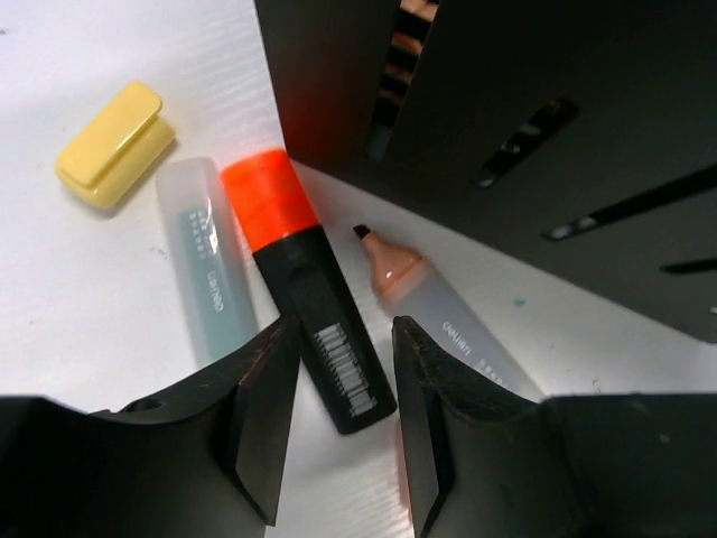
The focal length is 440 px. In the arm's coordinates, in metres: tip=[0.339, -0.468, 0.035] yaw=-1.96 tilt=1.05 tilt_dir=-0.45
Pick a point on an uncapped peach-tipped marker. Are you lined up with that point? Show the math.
Uncapped peach-tipped marker: at (431, 305)
Going straight down, the gripper lands at: (343, 324)
Offset right in the picture ≈ 0.033 m
Offset up in the picture ≈ 0.007 m
Picture right, in the arm's axes = (cos(yaw), sin(yaw)) = (cos(-1.96), sin(-1.96)) = (-0.379, -0.925)
Picture up, in the arm's axes = (-sin(yaw), cos(yaw)) = (0.925, -0.379)
Move = offset right * picture right + offset up * picture up = 0.033 * (-0.379, -0.925) + 0.007 * (0.925, -0.379) = (-0.006, -0.033) m
Goal = tip + move = (0.339, -0.468) + (-0.006, -0.033) = (0.333, -0.501) m
Distance to move = sqrt((-0.006)^2 + (-0.033)^2) = 0.034 m
Lined up (within 0.02 m)? 0.034 >= 0.02, so no
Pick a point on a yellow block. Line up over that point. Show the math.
Yellow block: at (115, 144)
Going straight down, the gripper lands at: (343, 324)
Offset right in the picture ≈ -0.080 m
Offset up in the picture ≈ 0.062 m
Picture right, in the arm's axes = (cos(yaw), sin(yaw)) = (cos(-1.96), sin(-1.96)) = (-0.379, -0.925)
Picture up, in the arm's axes = (-sin(yaw), cos(yaw)) = (0.925, -0.379)
Move = offset right * picture right + offset up * picture up = -0.080 * (-0.379, -0.925) + 0.062 * (0.925, -0.379) = (0.088, 0.051) m
Goal = tip + move = (0.339, -0.468) + (0.088, 0.051) = (0.427, -0.417) m
Distance to move = sqrt(0.088^2 + 0.051^2) = 0.102 m
Lined up already (within 0.02 m)? 0.102 >= 0.02, so no
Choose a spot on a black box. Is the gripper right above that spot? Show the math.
Black box: at (538, 123)
Going straight down, the gripper lands at: (343, 324)
Offset right in the picture ≈ 0.036 m
Offset up in the picture ≈ 0.037 m
Picture right, in the arm's axes = (cos(yaw), sin(yaw)) = (cos(-1.96), sin(-1.96)) = (-0.379, -0.925)
Picture up, in the arm's axes = (-sin(yaw), cos(yaw)) = (0.925, -0.379)
Move = offset right * picture right + offset up * picture up = 0.036 * (-0.379, -0.925) + 0.037 * (0.925, -0.379) = (0.021, -0.047) m
Goal = tip + move = (0.339, -0.468) + (0.021, -0.047) = (0.360, -0.515) m
Distance to move = sqrt(0.021^2 + (-0.047)^2) = 0.051 m
Lined up (within 0.02 m)? 0.051 >= 0.02, so no
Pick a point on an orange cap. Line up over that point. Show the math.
Orange cap: at (270, 198)
Going straight down, the gripper lands at: (343, 324)
Offset right in the picture ≈ -0.026 m
Offset up in the picture ≈ 0.045 m
Picture right, in the arm's axes = (cos(yaw), sin(yaw)) = (cos(-1.96), sin(-1.96)) = (-0.379, -0.925)
Picture up, in the arm's axes = (-sin(yaw), cos(yaw)) = (0.925, -0.379)
Move = offset right * picture right + offset up * picture up = -0.026 * (-0.379, -0.925) + 0.045 * (0.925, -0.379) = (0.051, 0.007) m
Goal = tip + move = (0.339, -0.468) + (0.051, 0.007) = (0.390, -0.461) m
Distance to move = sqrt(0.051^2 + 0.007^2) = 0.051 m
Lined up already (within 0.02 m)? 0.051 >= 0.02, so no
